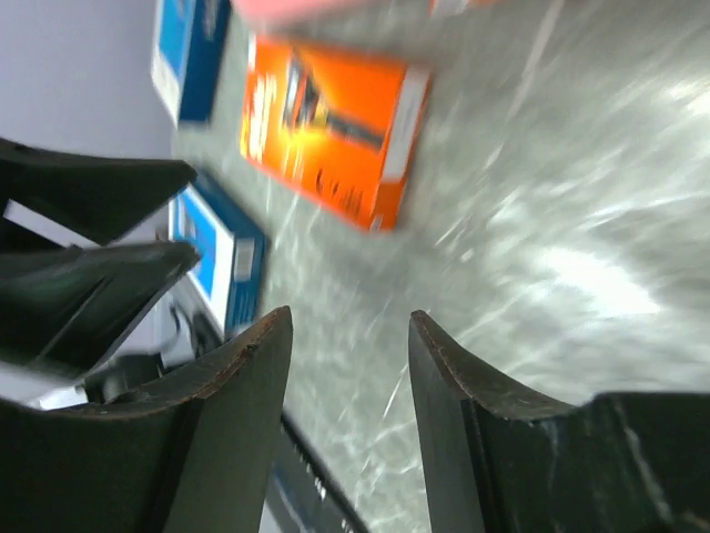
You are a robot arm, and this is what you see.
The photo places the surface at x=449, y=465 at a depth of 3.0 inches.
From the lens, the surface at x=474, y=451 is about 2.3 inches away.
The range from the camera to the surface at x=587, y=40 is 7.3 inches.
Comparing the surface at x=414, y=203 with the surface at x=265, y=289, the object at greater depth is the surface at x=265, y=289.
For the surface at x=444, y=219 versus the surface at x=514, y=221, the deeper object is the surface at x=444, y=219.
As the crow flies, the surface at x=587, y=40 to the surface at x=444, y=219 is 4.4 inches.
Measured in 3D, the distance from the surface at x=265, y=289 to the surface at x=449, y=465 is 15.4 inches.
